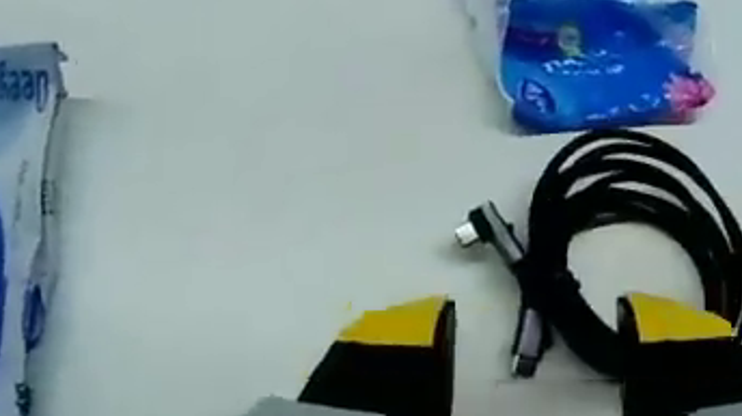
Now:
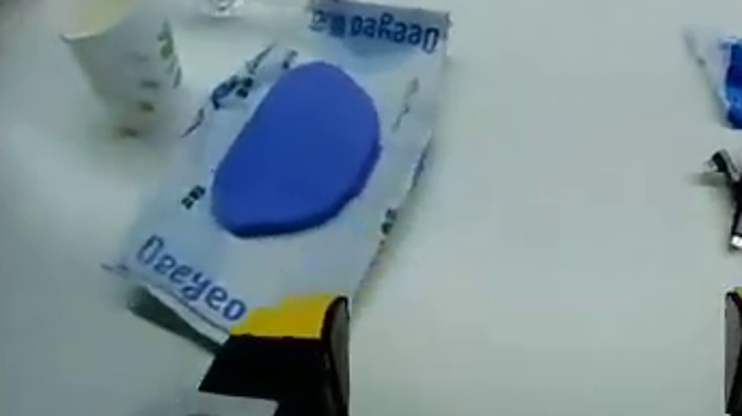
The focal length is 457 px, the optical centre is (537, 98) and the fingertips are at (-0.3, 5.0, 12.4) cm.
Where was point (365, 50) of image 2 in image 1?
out of view
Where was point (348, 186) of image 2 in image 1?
out of view
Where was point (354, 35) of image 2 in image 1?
out of view
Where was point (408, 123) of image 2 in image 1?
[19, 236]
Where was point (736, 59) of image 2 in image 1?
[523, 18]
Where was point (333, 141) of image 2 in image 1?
out of view
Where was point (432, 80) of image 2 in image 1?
[40, 156]
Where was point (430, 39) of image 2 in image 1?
[42, 89]
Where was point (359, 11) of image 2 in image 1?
out of view
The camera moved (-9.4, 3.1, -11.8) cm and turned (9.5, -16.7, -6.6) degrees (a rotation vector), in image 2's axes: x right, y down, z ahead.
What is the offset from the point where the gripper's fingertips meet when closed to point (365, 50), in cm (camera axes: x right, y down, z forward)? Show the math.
Match in image 1: out of view, so can't triangulate
Estimated depth ≈ 26.2 cm
Right of the camera ≈ -10.4 cm
Down from the camera ≈ -2.9 cm
Offset = (right, down, depth) - fingertips = (-10.4, -2.9, 26.2) - (-0.3, 5.0, 12.4) = (-10.1, -7.9, 13.8) cm
Between the fingers? no
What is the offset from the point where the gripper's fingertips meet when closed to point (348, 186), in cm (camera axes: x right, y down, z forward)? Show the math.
Match in image 1: out of view, so can't triangulate
Estimated depth ≈ 19.8 cm
Right of the camera ≈ -8.8 cm
Down from the camera ≈ 4.1 cm
Offset = (right, down, depth) - fingertips = (-8.8, 4.1, 19.8) - (-0.3, 5.0, 12.4) = (-8.5, -0.9, 7.4) cm
Between the fingers? no
